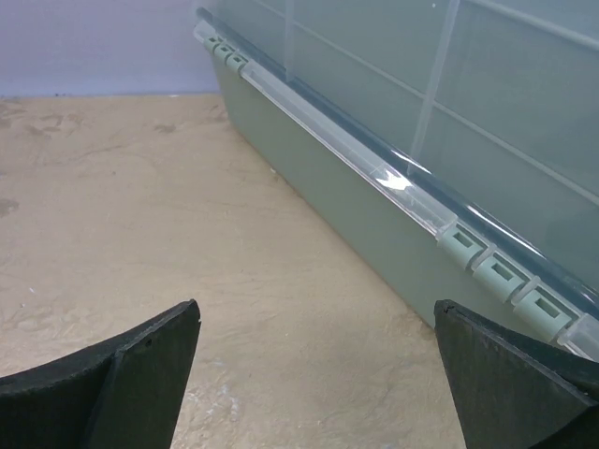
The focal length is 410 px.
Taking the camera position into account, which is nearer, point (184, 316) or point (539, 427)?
point (539, 427)

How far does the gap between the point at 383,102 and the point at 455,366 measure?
0.126 m

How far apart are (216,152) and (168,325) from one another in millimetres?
297

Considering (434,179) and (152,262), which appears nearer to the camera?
(434,179)

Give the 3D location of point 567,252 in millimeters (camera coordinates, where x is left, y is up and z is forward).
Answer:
(-96, -10, 138)

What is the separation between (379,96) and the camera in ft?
0.642

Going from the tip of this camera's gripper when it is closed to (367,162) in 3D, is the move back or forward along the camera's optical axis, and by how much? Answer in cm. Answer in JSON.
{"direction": "forward", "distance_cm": 5.6}

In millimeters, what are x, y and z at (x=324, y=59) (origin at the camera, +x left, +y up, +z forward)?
(-14, 90, 223)

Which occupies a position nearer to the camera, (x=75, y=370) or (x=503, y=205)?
(x=75, y=370)

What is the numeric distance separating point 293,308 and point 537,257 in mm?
163

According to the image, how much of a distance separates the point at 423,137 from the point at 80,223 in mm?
285

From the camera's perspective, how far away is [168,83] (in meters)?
0.511

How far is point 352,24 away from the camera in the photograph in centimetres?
19.6

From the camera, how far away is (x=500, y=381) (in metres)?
0.093

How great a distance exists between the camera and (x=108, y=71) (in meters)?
0.502

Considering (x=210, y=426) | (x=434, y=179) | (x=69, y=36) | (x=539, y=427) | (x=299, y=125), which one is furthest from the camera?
(x=69, y=36)

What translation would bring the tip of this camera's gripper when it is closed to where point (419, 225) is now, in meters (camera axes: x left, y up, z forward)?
(-0.051, 0.027, 0.044)

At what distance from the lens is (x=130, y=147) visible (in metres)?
0.409

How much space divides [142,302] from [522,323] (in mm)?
233

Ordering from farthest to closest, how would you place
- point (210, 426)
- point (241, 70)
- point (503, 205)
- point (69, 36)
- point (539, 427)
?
point (69, 36) → point (241, 70) → point (210, 426) → point (503, 205) → point (539, 427)

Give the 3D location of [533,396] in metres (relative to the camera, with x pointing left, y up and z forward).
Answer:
(-0.047, -0.034, 0.078)

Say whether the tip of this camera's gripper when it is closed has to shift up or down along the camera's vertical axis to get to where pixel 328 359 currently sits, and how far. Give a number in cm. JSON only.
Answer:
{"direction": "down", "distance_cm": 5.5}

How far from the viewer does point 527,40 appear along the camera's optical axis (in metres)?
0.127

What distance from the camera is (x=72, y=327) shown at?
0.271 metres

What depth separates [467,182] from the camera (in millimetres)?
167

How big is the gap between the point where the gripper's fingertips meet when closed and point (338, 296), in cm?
13.5

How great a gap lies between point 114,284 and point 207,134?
0.620ft
